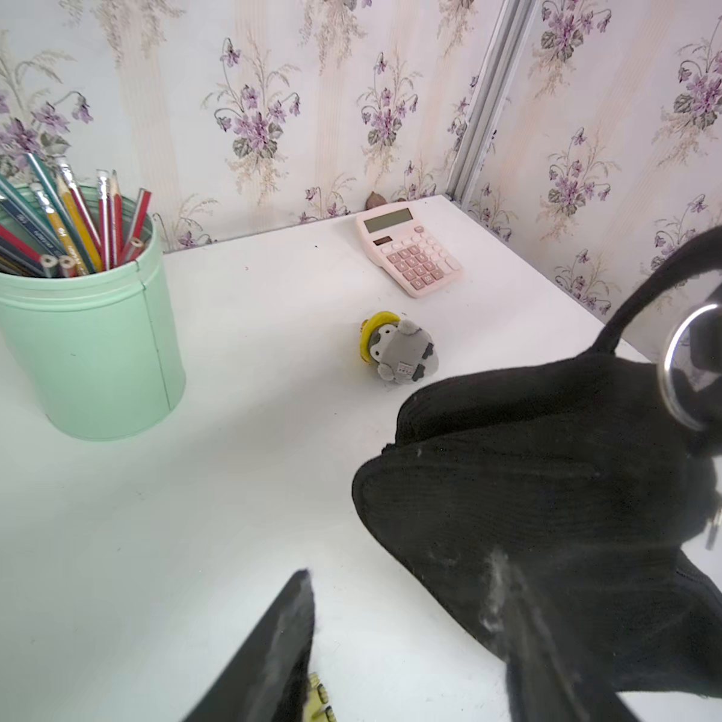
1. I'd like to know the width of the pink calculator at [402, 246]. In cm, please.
15.1 cm
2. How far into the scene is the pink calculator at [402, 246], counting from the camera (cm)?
59.5 cm
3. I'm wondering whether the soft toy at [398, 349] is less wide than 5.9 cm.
No
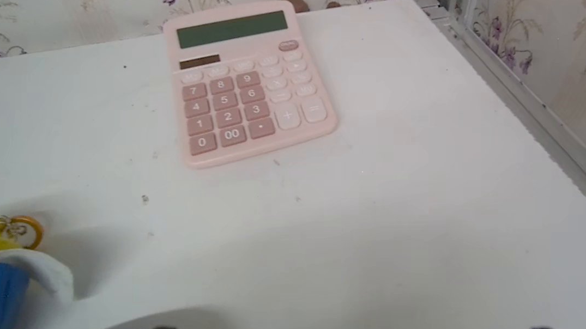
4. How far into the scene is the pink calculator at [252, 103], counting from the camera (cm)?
29.5 cm
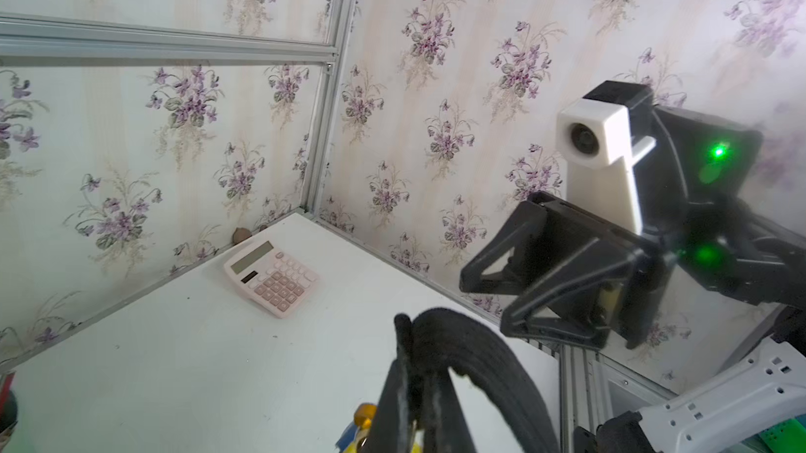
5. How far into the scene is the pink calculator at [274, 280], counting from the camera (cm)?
62.8 cm
